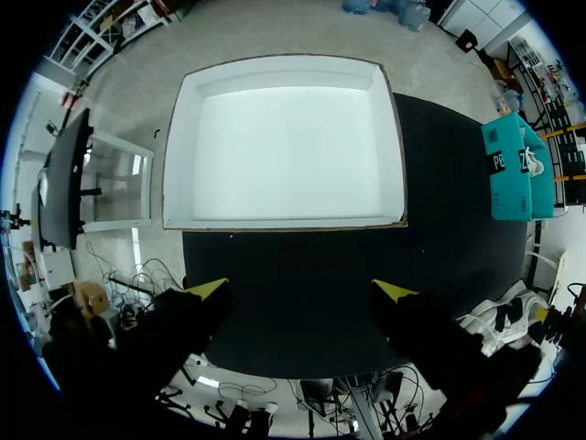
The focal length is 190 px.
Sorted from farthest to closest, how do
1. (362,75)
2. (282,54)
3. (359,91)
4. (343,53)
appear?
(343,53)
(359,91)
(362,75)
(282,54)

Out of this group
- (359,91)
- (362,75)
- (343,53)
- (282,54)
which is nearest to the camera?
(282,54)

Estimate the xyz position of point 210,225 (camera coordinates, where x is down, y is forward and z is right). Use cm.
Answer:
(1.4, 27.7, -13.5)

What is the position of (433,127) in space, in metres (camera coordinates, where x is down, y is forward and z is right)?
(-0.212, 0.344, 0.328)

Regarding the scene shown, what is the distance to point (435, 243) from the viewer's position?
35.0 centimetres

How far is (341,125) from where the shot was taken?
0.343m

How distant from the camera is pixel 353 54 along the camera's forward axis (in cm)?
107.1

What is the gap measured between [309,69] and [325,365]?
0.640 meters

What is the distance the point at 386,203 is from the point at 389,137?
11.6 cm

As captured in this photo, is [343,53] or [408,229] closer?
[408,229]

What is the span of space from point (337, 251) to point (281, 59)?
0.365 m

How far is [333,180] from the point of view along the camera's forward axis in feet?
1.142

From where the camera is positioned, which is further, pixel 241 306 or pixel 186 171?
pixel 241 306

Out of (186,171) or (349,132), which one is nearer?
(186,171)

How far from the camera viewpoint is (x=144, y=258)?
1.172m

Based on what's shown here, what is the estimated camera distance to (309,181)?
0.349m

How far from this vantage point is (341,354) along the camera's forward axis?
1.186ft

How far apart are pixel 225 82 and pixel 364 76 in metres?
0.279

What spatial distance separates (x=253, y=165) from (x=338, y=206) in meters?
0.176

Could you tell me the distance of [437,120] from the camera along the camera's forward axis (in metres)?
0.343

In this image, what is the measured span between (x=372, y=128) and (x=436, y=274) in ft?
1.180

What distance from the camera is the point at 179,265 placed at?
3.829 feet

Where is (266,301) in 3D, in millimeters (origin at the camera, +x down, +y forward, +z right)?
(172, 359, -61)
